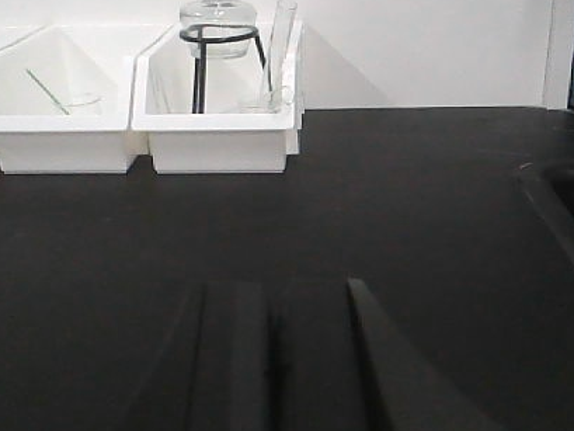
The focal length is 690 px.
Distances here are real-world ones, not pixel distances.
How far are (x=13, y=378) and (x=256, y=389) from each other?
0.35 metres

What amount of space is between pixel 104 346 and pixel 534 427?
0.24 m

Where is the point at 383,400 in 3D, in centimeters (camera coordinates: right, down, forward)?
(1.1, 2.1, 8.3)

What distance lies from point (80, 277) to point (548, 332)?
30.7cm

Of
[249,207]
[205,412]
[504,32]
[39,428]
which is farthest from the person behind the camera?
[504,32]

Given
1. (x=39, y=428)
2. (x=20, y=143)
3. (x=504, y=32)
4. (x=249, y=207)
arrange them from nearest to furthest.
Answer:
(x=39, y=428) < (x=249, y=207) < (x=20, y=143) < (x=504, y=32)

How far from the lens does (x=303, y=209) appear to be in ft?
1.91

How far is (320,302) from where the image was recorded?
0.11m

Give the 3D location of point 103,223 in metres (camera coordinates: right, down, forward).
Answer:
(-0.151, 0.007, 0.572)

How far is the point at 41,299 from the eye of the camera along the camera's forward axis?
1.540 feet

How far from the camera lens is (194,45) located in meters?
0.66

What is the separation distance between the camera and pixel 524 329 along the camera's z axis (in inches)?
16.77

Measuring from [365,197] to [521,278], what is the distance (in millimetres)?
163

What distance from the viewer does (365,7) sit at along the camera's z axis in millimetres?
788

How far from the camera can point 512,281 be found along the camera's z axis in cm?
47.5

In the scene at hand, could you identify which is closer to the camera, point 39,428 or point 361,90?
point 39,428

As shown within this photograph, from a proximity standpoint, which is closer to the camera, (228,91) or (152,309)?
(152,309)

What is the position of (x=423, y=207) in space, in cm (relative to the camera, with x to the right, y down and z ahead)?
(11.3, -0.7, 58.2)

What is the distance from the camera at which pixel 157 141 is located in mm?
647

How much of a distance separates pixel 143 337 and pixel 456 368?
0.18m

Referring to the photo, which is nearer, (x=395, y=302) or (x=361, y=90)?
(x=395, y=302)

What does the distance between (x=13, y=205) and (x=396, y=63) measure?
45.8 centimetres

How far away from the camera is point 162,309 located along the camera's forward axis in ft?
1.49
